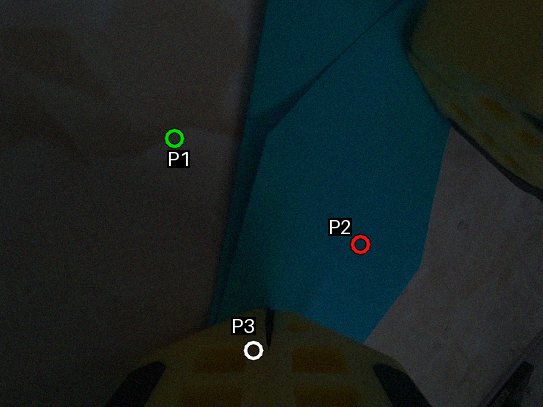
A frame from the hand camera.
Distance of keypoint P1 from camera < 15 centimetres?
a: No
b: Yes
b
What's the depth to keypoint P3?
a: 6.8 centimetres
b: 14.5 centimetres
a
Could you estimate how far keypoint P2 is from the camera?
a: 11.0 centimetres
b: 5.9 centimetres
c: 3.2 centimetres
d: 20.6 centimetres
a
